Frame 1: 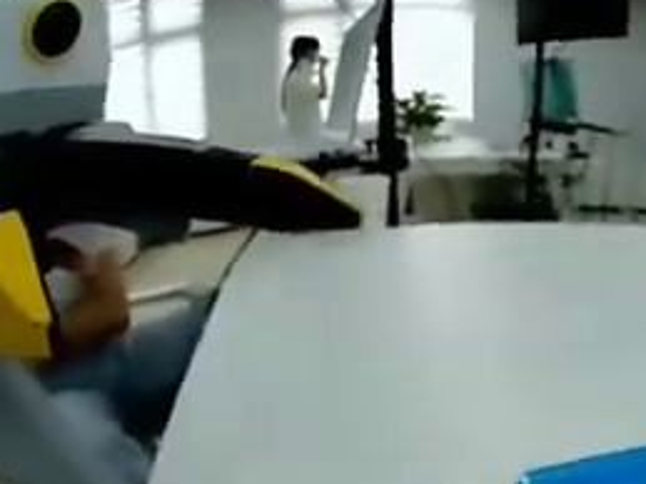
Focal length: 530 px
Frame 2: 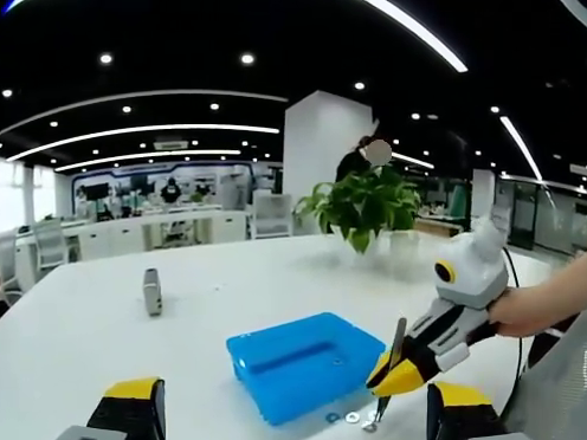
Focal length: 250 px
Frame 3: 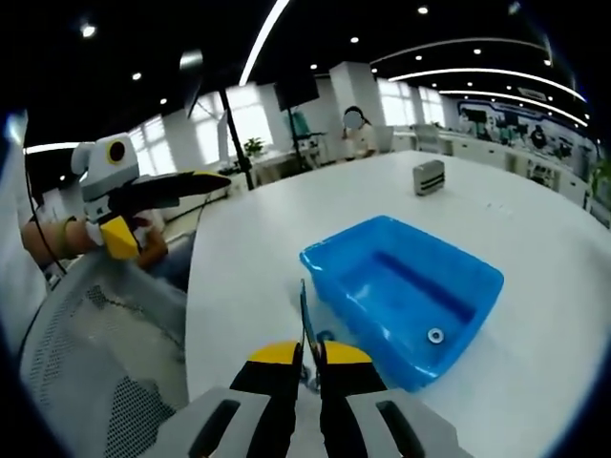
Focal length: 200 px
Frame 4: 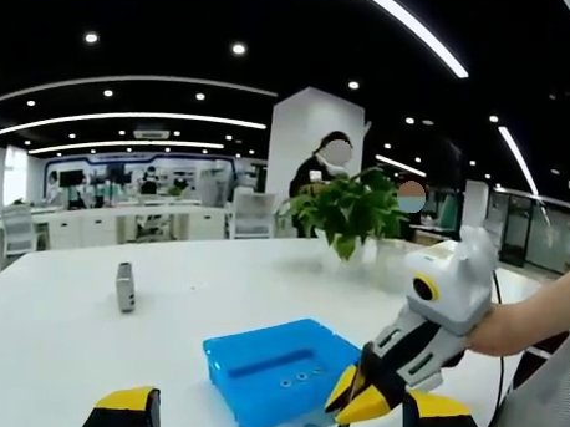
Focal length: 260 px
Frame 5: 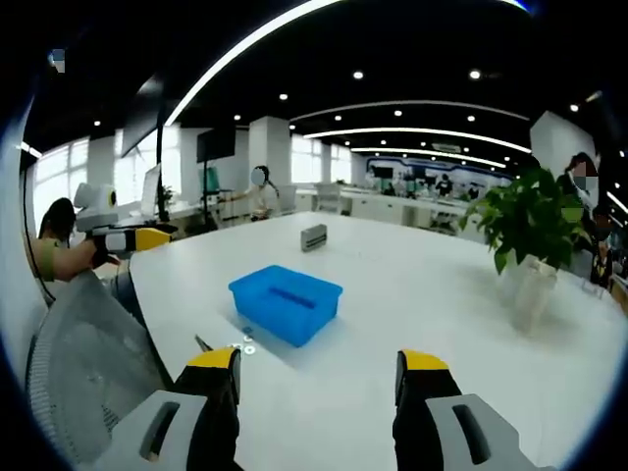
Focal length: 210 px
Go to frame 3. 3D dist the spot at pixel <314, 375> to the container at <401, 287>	0.13 metres
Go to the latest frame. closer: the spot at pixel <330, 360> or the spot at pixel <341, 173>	The spot at pixel <330, 360>
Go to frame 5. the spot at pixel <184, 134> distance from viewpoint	3.24 metres
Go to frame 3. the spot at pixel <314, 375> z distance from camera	0.14 metres
